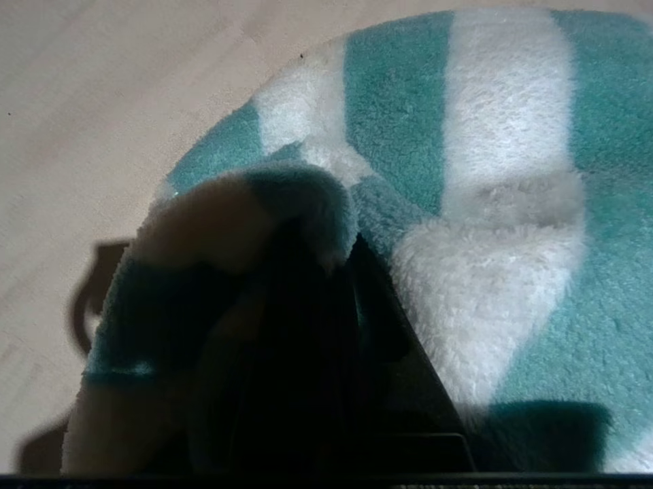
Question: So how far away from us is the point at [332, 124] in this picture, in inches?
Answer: Somewhere near 5.7 in.

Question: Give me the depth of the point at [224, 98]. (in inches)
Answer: 6.3 in.

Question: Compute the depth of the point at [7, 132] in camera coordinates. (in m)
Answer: 0.143 m from the camera.

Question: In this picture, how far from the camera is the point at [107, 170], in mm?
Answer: 150 mm.

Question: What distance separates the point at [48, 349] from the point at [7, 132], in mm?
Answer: Approximately 77 mm.

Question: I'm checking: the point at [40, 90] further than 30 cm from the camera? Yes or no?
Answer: no

